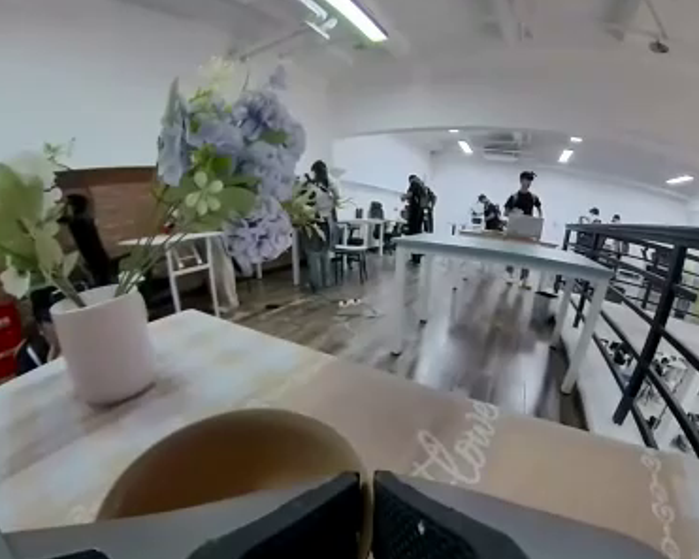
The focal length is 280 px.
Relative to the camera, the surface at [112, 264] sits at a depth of 158.5 centimeters.
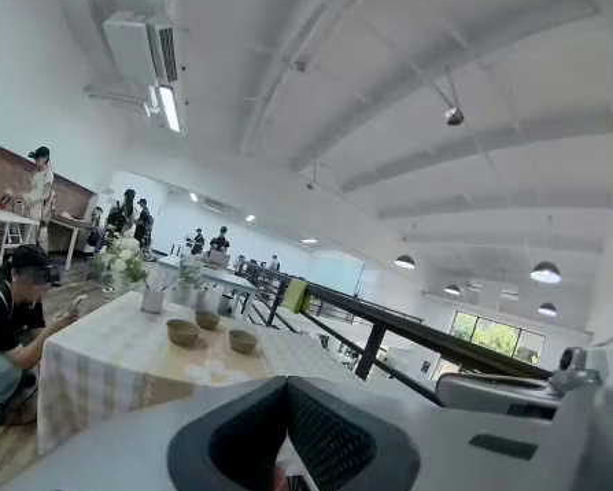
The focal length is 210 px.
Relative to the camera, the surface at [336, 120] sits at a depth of 318.7 centimeters.
